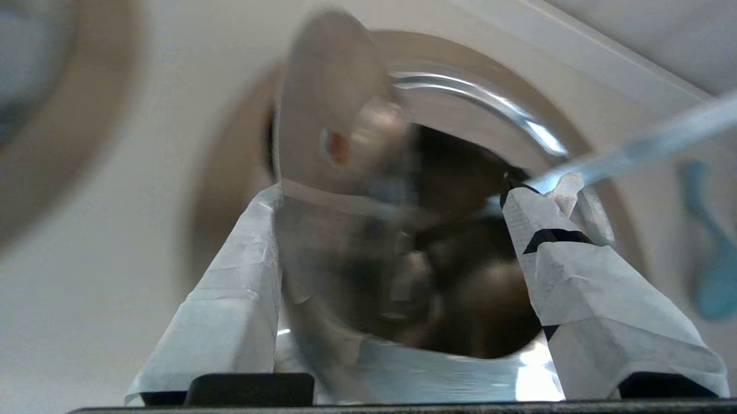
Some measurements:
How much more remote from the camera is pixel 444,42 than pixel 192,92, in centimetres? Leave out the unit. 7
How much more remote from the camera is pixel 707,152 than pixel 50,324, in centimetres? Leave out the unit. 23
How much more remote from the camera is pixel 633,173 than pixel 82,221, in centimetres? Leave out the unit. 16
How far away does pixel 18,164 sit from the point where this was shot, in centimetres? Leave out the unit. 16
